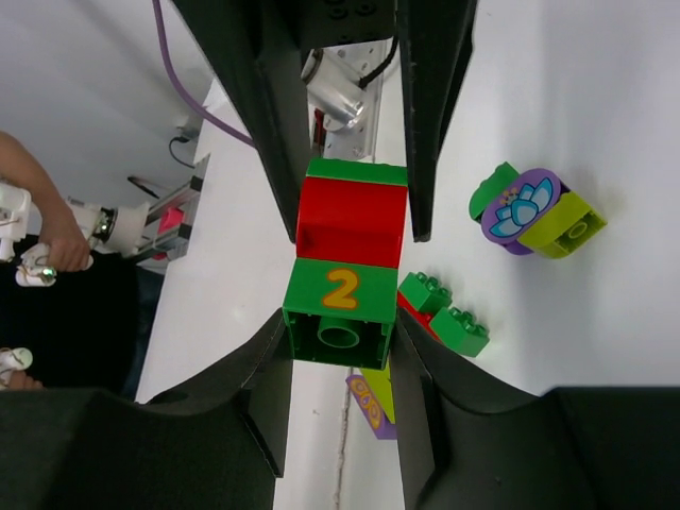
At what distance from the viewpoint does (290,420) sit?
17.98 inches

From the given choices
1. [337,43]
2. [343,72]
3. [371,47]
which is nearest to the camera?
[337,43]

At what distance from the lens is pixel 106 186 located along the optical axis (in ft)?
5.771

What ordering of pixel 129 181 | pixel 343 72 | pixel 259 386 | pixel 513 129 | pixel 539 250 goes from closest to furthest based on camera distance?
pixel 259 386 → pixel 539 250 → pixel 513 129 → pixel 343 72 → pixel 129 181

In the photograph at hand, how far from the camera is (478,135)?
38.3 centimetres

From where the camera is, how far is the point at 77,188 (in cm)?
174.1

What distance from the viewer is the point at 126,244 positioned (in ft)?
3.480

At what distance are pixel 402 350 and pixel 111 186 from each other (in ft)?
6.472

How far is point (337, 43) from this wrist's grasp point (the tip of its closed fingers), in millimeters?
106

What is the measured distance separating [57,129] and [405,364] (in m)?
1.653

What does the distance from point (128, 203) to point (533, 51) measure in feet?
6.428

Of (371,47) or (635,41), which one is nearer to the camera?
(635,41)

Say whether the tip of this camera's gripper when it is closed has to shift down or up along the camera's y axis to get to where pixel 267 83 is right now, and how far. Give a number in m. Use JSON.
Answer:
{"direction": "up", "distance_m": 0.071}

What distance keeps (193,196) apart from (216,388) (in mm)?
883

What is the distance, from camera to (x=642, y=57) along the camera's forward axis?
294 mm

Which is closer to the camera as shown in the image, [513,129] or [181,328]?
[513,129]

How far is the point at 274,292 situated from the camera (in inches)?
21.94

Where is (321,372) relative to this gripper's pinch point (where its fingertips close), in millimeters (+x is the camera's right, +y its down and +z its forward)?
(-25, 97, 293)

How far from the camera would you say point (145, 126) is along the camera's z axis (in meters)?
1.379

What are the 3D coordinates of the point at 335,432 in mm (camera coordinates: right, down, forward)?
(-12, 168, 404)

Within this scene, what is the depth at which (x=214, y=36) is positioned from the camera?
0.359 feet

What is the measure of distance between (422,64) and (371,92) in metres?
0.439

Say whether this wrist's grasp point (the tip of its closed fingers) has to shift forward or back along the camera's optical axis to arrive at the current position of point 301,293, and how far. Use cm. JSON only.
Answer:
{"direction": "back", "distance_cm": 2.9}

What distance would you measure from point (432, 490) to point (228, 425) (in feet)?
0.125

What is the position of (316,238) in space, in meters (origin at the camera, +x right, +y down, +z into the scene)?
(-0.009, -0.006, 0.126)

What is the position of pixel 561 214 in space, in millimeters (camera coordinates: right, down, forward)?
(141, -30, 273)

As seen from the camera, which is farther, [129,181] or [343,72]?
[129,181]
